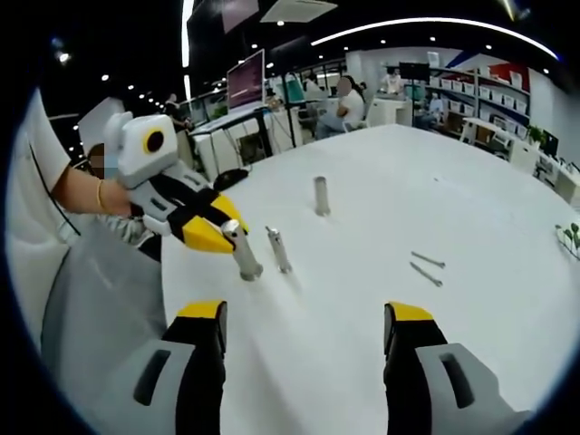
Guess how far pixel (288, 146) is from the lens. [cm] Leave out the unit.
211.2
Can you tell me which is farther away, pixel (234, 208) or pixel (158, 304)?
pixel (158, 304)
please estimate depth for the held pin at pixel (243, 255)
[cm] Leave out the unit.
17.7
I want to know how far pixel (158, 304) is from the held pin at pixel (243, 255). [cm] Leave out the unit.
20.4
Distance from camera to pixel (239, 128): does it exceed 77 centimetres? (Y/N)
Y
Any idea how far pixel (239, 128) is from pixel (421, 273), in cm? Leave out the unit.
204.9
